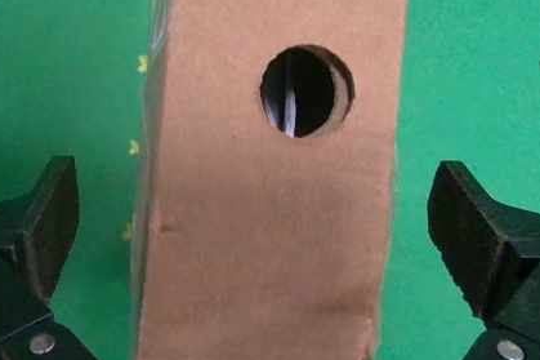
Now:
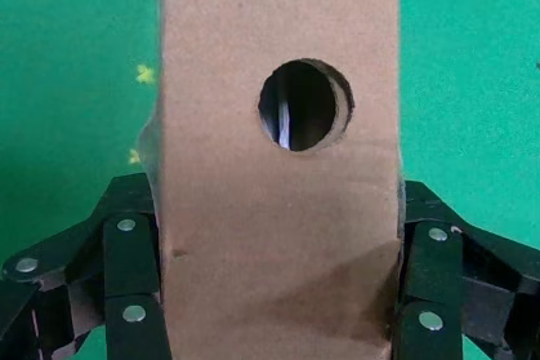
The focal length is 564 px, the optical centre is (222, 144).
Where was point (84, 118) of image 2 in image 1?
[83, 109]
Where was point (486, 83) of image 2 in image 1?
[489, 82]
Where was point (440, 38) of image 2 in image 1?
[443, 35]
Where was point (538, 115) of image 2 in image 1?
out of view
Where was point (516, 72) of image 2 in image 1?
[519, 72]
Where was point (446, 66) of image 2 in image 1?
[449, 64]
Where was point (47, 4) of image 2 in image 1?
out of view
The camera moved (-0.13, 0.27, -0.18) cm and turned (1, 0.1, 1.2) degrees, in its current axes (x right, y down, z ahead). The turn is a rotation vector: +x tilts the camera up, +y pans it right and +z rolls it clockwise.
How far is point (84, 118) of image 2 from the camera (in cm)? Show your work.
In image 1: (83, 109)
Lens distortion: small
Without the rotation = (83, 109) rotated by (-1, -0.1, -1.2) degrees = (81, 122)
Disparity in y = 122 - 118 = 4 px, too small to triangulate
Depth by eye ≈ 36.6 cm
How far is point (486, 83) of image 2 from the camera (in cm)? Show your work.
In image 1: (489, 82)
Lens distortion: small
Without the rotation = (489, 82) rotated by (-1, -0.1, -1.2) degrees = (486, 86)
Disparity in y = 86 - 83 = 3 px, too small to triangulate
Depth by eye ≈ 38.1 cm
